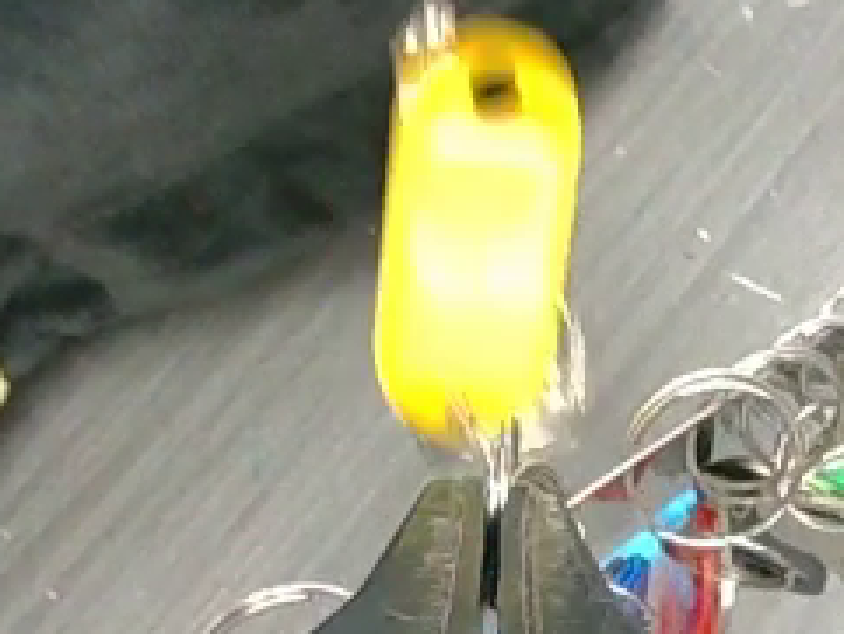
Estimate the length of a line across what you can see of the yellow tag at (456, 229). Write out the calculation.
Physical size: about 2.1 cm
Opposite edges: (382, 223), (570, 240)
Size in pixels = sqrt((570 - 382)^2 + (240 - 223)^2) = 189 px
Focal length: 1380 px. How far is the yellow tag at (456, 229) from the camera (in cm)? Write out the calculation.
Distance from the camera = focal length * physical size / size in pixels = 1380 * 2.1 / 189 = 15.3 cm
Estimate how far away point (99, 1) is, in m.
0.339
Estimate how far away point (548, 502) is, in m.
0.135
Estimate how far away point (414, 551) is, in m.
0.119
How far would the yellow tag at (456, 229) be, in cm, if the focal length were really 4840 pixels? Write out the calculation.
Distance from the camera = focal length * physical size / size in pixels = 4840 * 2.1 / 189 = 53.8 cm
